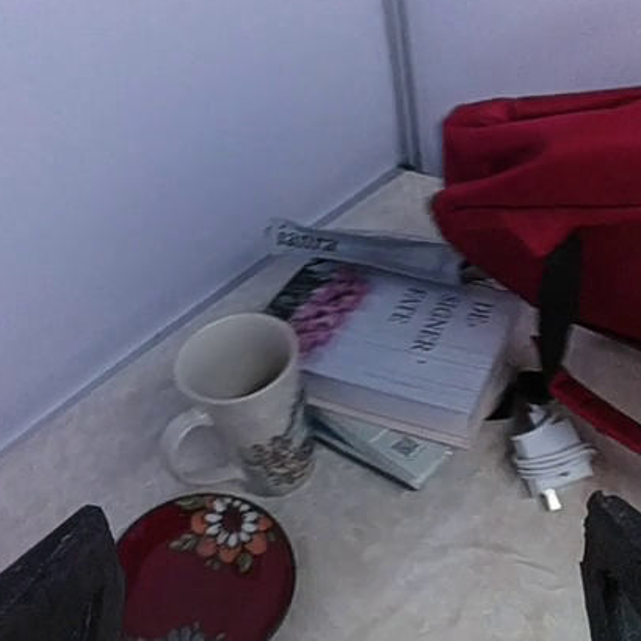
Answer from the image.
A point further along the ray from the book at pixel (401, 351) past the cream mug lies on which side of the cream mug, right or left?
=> Left.
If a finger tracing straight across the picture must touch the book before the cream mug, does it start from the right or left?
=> Right.
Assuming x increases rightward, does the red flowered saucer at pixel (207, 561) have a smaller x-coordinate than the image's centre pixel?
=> Yes.
